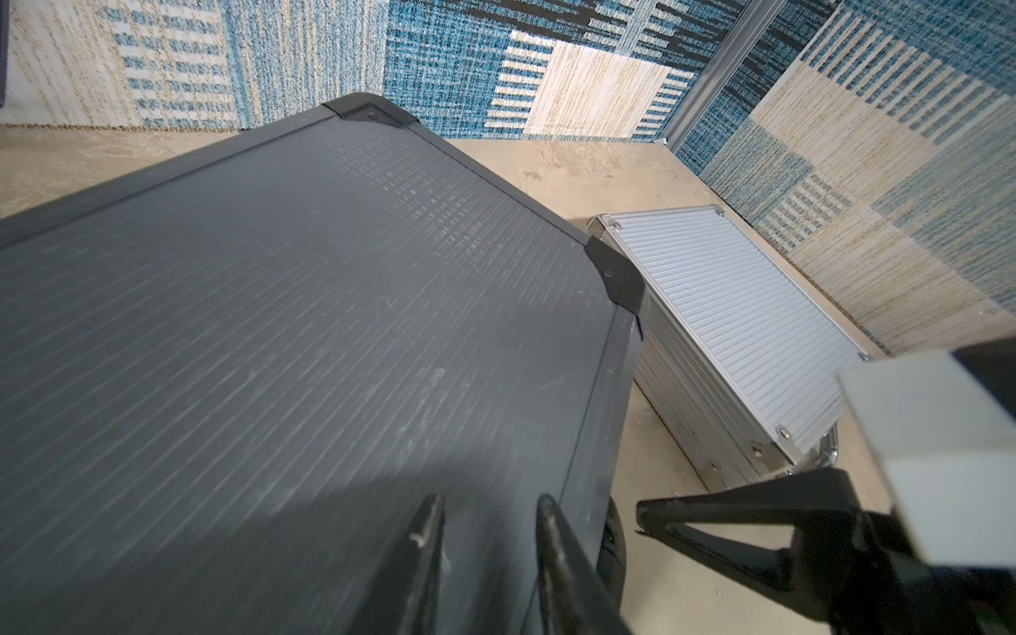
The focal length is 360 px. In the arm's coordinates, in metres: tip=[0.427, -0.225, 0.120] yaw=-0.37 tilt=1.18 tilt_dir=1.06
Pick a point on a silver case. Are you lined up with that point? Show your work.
Silver case: pixel (732, 307)
Where the gripper would land, going straight down: (473, 523)
Gap right in the image ≈ 0.209 m
Gap up in the image ≈ 0.154 m
Image right, in the arm's axes = (cos(yaw), sin(yaw)) = (cos(-0.37), sin(-0.37)) = (0.932, -0.362)
Image up, in the arm's axes = (-sin(yaw), cos(yaw)) = (0.362, 0.932)
Move = gap right × image right + gap up × image up = 0.209 × (0.932, -0.362) + 0.154 × (0.362, 0.932) = (0.251, 0.068) m
Target = tip + move = (0.427, -0.225) + (0.251, 0.068) = (0.678, -0.157) m
Length of the move = √(0.251² + 0.068²) = 0.260 m
Lined up (within 0.02 m)? 0.260 ≥ 0.02, so no
